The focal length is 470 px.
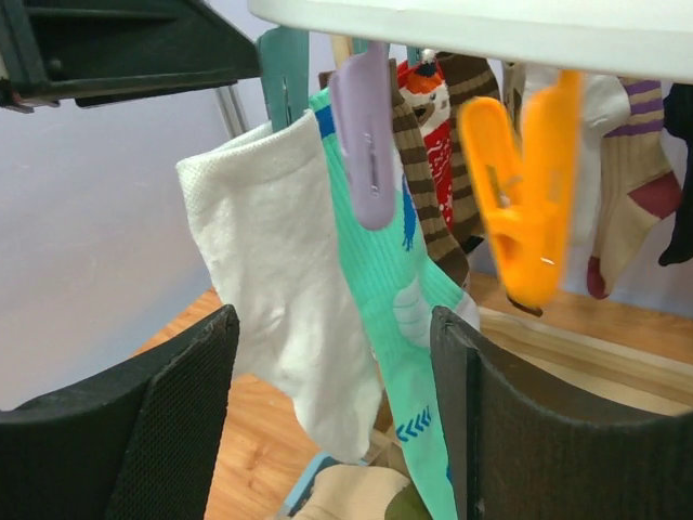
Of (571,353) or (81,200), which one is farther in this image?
(81,200)

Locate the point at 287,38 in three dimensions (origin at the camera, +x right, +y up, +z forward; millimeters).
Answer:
(-24, 89, 187)

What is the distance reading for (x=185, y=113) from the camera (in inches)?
31.56

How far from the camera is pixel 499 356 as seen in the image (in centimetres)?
10.1

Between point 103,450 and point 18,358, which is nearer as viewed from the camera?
point 103,450

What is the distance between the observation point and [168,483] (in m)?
0.093

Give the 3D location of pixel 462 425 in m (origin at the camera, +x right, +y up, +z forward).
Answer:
(0.026, -0.037, 0.105)

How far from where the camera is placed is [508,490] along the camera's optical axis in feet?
0.248

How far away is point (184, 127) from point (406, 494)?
2.265 ft

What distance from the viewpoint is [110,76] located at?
0.169 meters

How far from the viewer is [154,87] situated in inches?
7.14

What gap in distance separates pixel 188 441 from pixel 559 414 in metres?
0.078

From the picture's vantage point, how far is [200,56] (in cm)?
18.3

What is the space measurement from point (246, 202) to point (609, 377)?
1.676ft

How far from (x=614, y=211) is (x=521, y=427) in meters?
0.495

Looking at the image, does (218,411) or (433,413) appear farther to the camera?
(433,413)

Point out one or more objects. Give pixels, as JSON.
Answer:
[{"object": "soft white sock", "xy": [267, 271]}]

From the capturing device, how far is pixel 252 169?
20.2 centimetres
